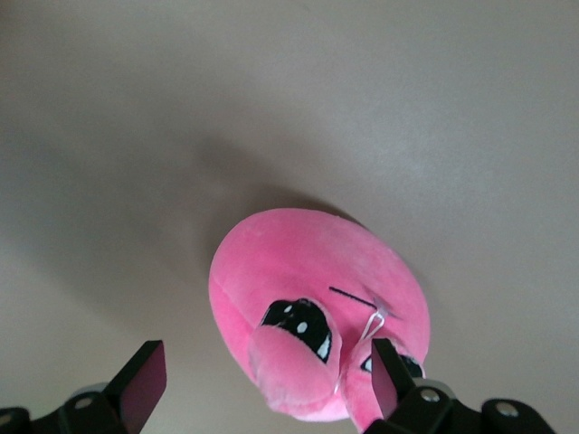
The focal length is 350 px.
Measured point to point, the surface at (442, 114) and the surface at (122, 46) are 11in apart.
The 3D distance between the surface at (33, 267) and the surface at (330, 80) comes to 14in.
Measured from the camera, the surface at (442, 114) is 12in away.
The surface at (163, 215) is at a depth of 14in.
Along the camera's viewing axis, the surface at (330, 80) is 12in out.
From the lens, the surface at (2, 287) is about 15in away.
